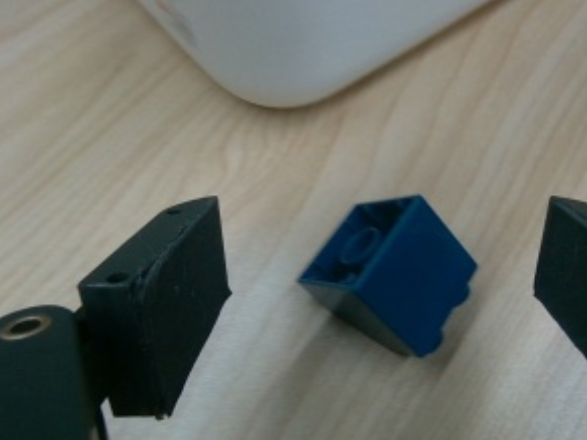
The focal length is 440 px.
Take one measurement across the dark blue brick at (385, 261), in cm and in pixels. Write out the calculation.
Real size ≈ 4.2 cm
Opposite edges: (339, 227), (451, 310)
Apparent size = √((451 − 339)² + (310 − 227)²) = 139 px
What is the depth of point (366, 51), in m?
0.15
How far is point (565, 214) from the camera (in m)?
0.09
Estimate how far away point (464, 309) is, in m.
0.13
